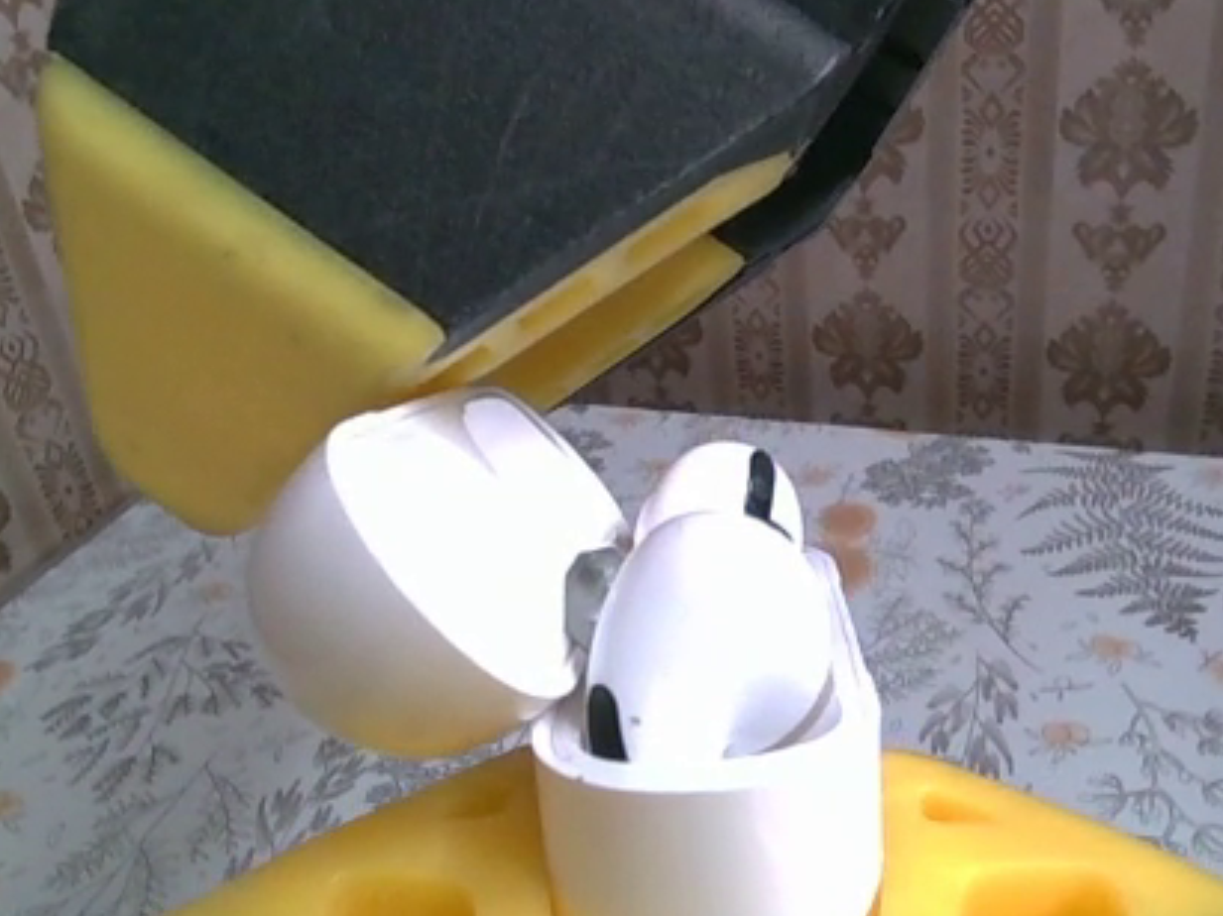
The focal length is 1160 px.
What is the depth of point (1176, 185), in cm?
61.2
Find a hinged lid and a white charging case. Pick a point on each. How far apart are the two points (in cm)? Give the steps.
Hinged lid: pixel (406, 581), depth ~ 6.1 cm
White charging case: pixel (703, 893), depth ~ 6.1 cm
Offset in the image plane ~ 2.3 cm
Depth offset = 6.1 - 6.1 = 0.0 cm
Distance = sqrt(offset in the image plane**2 + depth offset**2) = sqrt(2.3**2 + 0.0**2) = 2.3 cm
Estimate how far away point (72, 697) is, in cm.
51.3
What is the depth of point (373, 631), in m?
0.062
